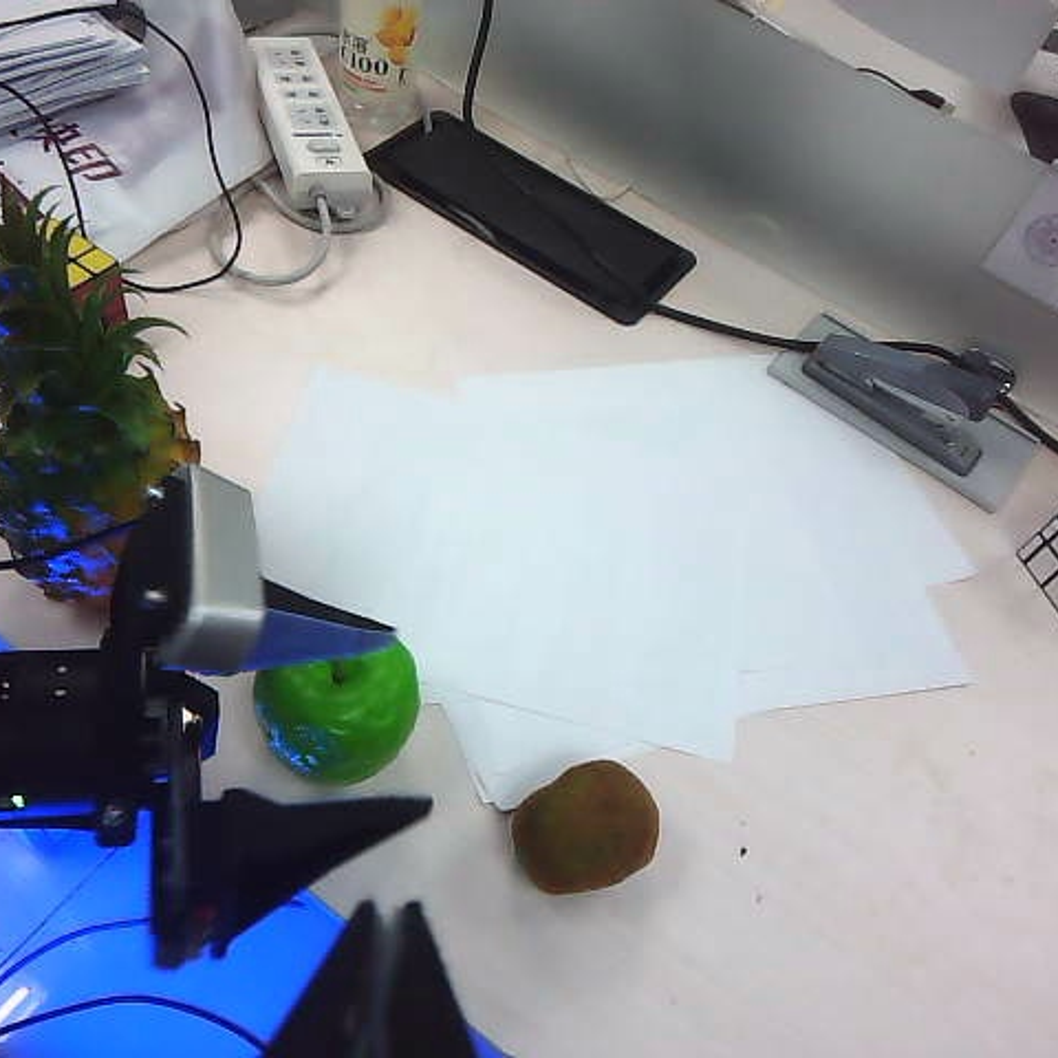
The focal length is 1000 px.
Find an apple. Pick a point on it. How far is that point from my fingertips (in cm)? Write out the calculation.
Where the fingertips would meet: pixel (386, 916), depth ≈ 9.6 cm
Apple: pixel (338, 717), depth ≈ 45.5 cm
Forward = object depth - fingertip depth = 45.5 - 9.6 = 35.9 cm
Right of the fingertips ≈ -5.5 cm
Down from the fingertips ≈ 5.0 cm
Distance = √(forward² + right² + down²) = √(35.9² + (-5.5)² + 5.0²) = 36.7 cm
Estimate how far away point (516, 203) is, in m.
0.801
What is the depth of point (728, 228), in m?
0.823
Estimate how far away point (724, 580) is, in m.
0.618
